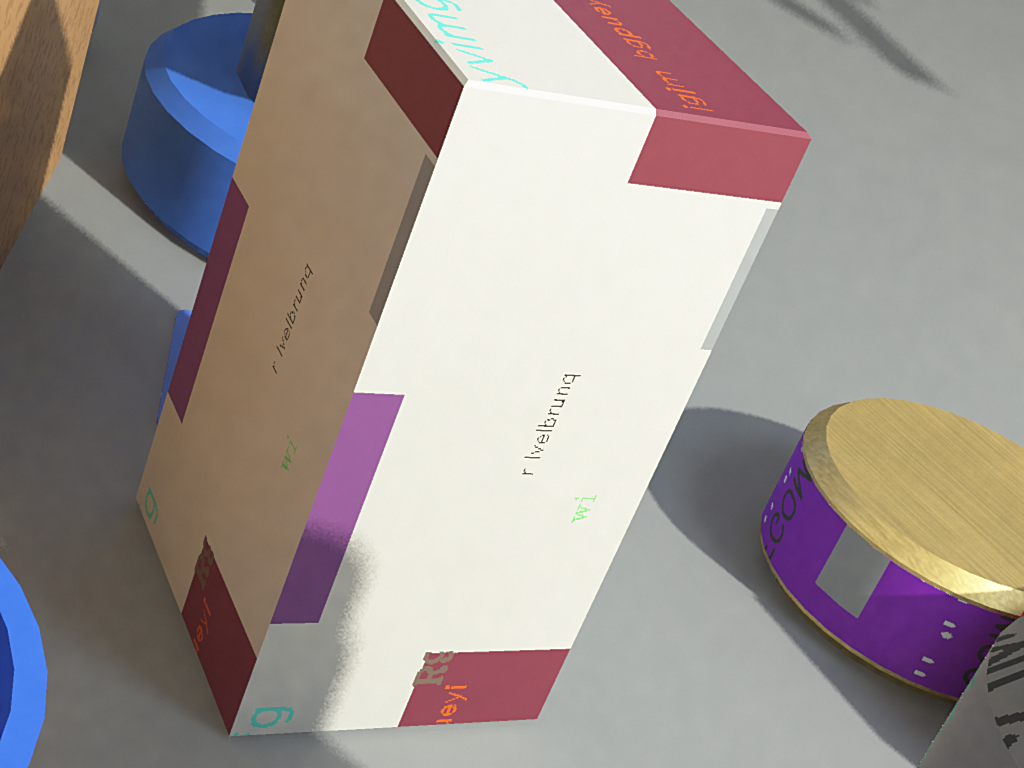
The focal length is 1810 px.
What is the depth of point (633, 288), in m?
0.307
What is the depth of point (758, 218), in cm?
30.9
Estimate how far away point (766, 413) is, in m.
0.516
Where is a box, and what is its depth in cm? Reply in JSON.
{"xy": [447, 346], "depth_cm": 29.8}
